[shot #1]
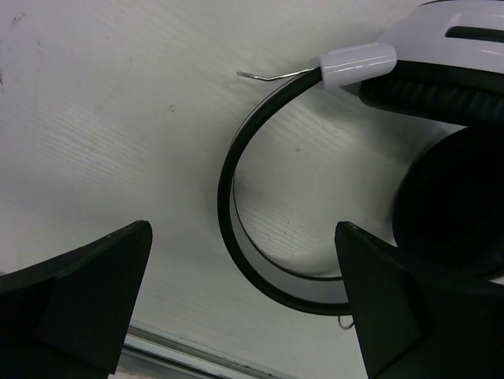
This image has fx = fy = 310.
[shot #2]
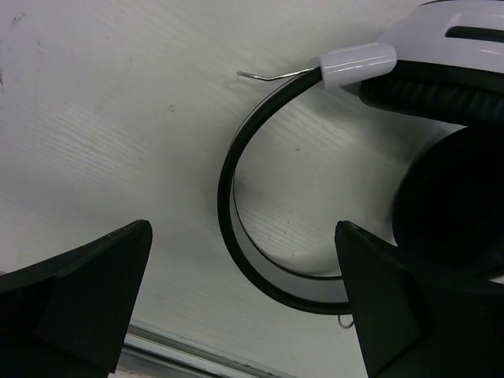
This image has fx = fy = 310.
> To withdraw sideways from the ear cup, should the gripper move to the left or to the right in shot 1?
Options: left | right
left
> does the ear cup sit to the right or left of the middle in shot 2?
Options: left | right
right
